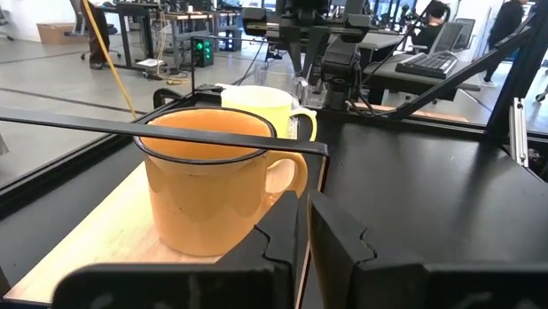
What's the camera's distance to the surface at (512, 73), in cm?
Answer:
58.8
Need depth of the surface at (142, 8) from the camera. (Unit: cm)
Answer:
386.3
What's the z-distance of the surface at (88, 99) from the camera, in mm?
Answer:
3257
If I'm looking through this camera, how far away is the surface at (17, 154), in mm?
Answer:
2132
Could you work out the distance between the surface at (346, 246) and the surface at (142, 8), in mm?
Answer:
4648
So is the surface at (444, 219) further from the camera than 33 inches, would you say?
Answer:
no
